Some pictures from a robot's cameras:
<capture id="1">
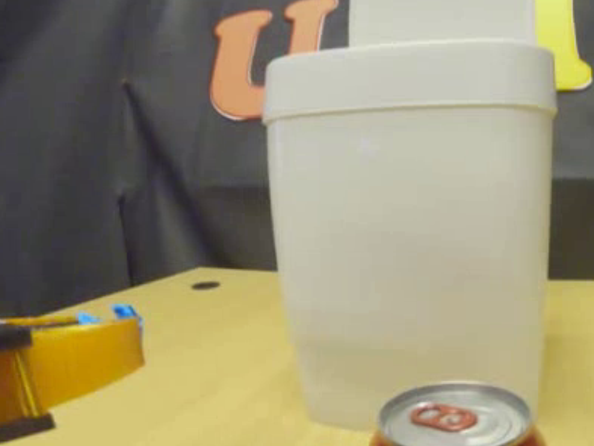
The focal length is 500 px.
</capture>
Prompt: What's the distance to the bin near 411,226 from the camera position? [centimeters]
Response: The bin near 411,226 sits about 29.9 centimetres away.

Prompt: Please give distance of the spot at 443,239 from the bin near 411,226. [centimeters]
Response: I'd say 2.3 centimetres.

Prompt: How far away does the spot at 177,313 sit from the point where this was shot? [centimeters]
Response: Depth: 73.3 centimetres.

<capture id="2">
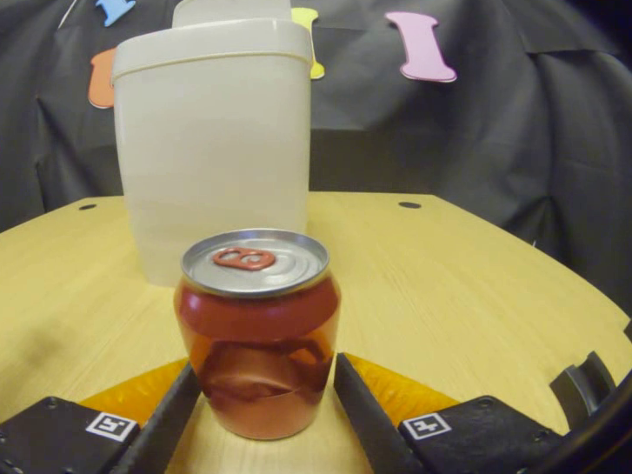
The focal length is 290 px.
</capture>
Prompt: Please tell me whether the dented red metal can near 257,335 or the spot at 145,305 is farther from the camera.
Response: That would be the spot at 145,305.

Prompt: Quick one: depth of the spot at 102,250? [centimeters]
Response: Its depth is about 33.8 centimetres.

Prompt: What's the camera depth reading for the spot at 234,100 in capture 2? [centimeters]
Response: The spot at 234,100 in capture 2 sits about 20.9 centimetres away.

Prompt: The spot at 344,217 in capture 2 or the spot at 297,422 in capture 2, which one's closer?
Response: Looks like the spot at 297,422 in capture 2.

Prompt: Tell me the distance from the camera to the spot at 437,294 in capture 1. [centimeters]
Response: 30.0 centimetres or so.

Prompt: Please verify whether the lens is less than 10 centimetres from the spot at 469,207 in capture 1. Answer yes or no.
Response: no

